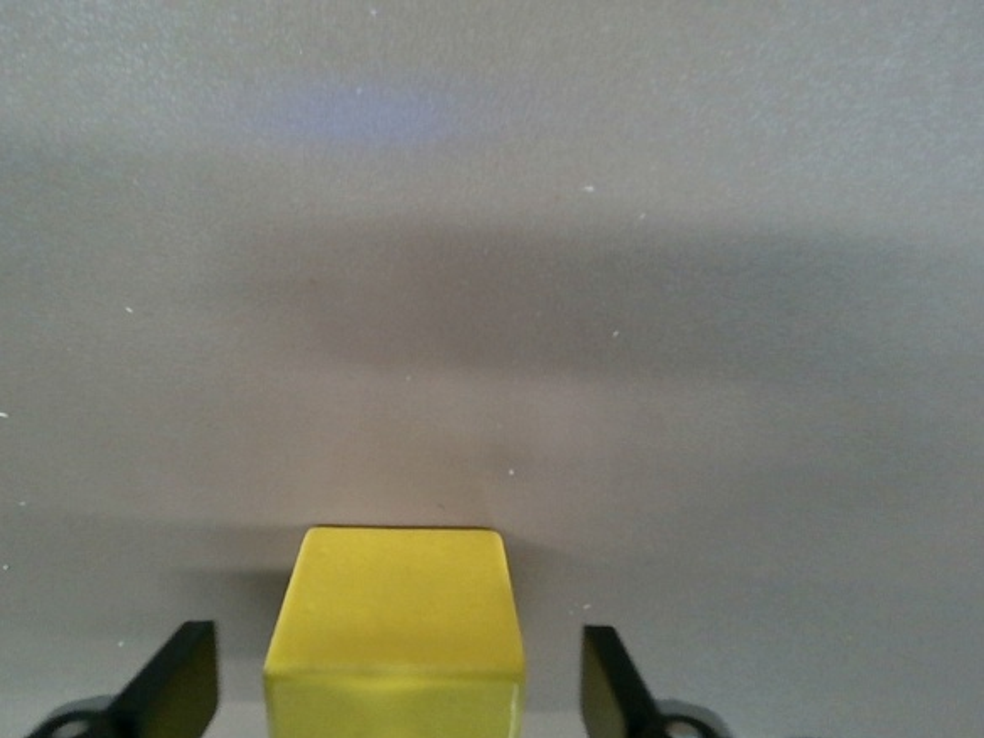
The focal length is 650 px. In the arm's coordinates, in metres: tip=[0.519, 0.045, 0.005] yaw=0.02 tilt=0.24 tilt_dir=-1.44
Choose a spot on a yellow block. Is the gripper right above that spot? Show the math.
Yellow block: at (396, 666)
Spot straight below the gripper: (406, 644)
Offset right in the picture ≈ 0.000 m
Offset up in the picture ≈ 0.025 m (as if seen from straight overhead; perspective puts the point's pixel below the landing spot)
Picture right, in the arm's axes = (cos(yaw), sin(yaw)) = (cos(0.02), sin(0.02)) = (1.000, 0.020)
Picture up, in the arm's axes = (-sin(yaw), cos(yaw)) = (-0.020, 1.000)
Move = offset right × picture right + offset up × picture up = 0.000 × (1.000, 0.020) + 0.025 × (-0.020, 1.000) = (-0.001, 0.025) m
New position = tip + move = (0.519, 0.045) + (-0.001, 0.025) = (0.518, 0.070) m
Length of the move = √((-0.001)² + 0.025²) = 0.025 m
Lined up (within 0.02 m)? 0.025 ≥ 0.02, so no
